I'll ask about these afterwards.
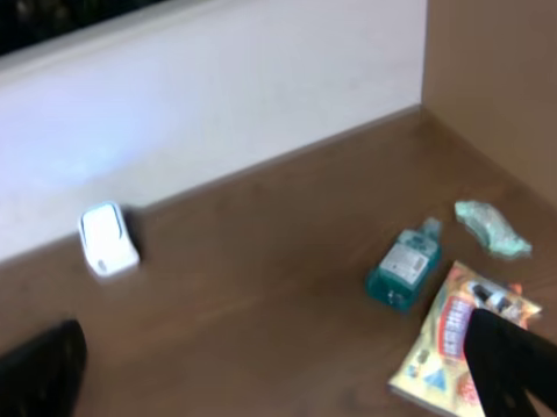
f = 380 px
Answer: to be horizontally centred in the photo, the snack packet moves left.
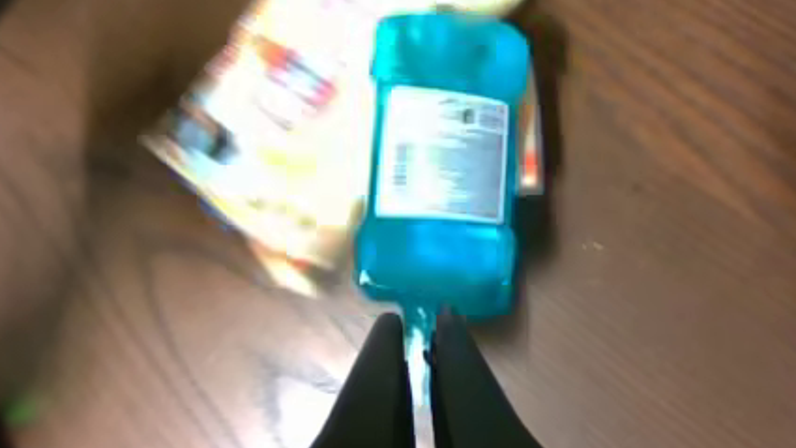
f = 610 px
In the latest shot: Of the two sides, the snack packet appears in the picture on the left.
